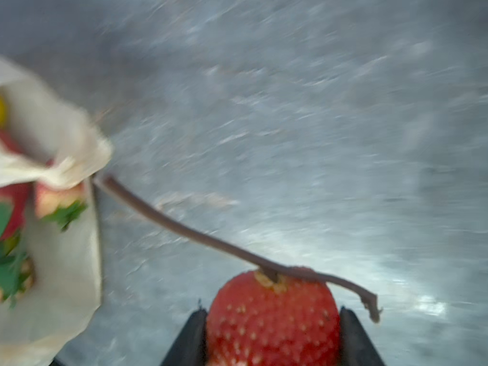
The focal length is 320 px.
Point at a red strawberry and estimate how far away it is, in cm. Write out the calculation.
Pixel: (272, 325)
Opposite edges: (206, 341), (336, 365)
Size in the image = sqrt((336 - 206)^2 + (365 - 341)^2) = 132 px
Physical size ≈ 3.1 cm
Distance from the camera = focal length * physical size / size in the image = 320 * 3.1 / 132 = 7.5 cm
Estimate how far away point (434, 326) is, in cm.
20.8
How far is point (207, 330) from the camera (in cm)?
8.1
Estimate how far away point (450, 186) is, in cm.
19.0
